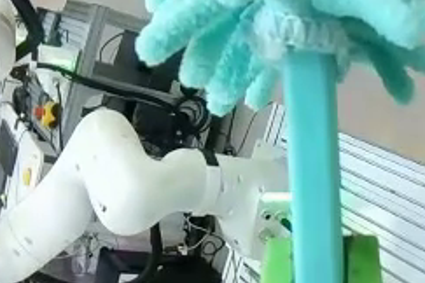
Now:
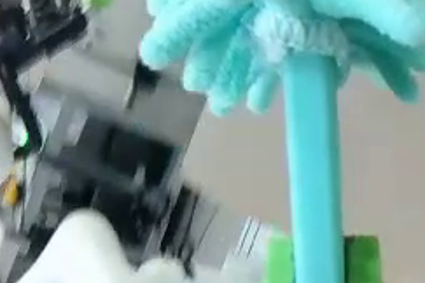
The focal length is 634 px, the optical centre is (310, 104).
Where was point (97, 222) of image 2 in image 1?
[114, 116]
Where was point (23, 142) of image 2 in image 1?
[25, 36]
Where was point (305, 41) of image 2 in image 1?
moved
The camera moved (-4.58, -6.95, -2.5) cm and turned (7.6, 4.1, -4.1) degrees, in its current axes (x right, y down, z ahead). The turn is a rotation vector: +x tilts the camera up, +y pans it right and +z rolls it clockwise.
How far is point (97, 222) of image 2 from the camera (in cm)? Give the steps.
In image 1: (114, 116)
Lens distortion: too large to triangulate
Estimated depth ≈ 102.5 cm
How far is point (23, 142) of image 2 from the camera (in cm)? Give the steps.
In image 1: (25, 36)
Lens distortion: too large to triangulate
Estimated depth ≈ 77.5 cm
